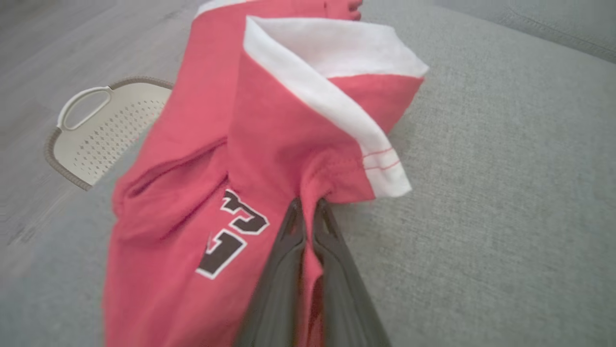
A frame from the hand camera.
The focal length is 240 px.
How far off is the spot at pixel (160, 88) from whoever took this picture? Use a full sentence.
The range from the camera to the spot at pixel (160, 88) is 17.7 in.
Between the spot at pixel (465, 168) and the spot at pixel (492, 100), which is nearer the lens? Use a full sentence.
Of the spot at pixel (492, 100) and the spot at pixel (465, 168), the shallower in depth is the spot at pixel (465, 168).
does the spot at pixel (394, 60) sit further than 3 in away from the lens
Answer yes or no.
yes
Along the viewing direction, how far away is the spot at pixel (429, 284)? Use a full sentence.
In camera coordinates, the spot at pixel (429, 284) has a depth of 3.6 in.
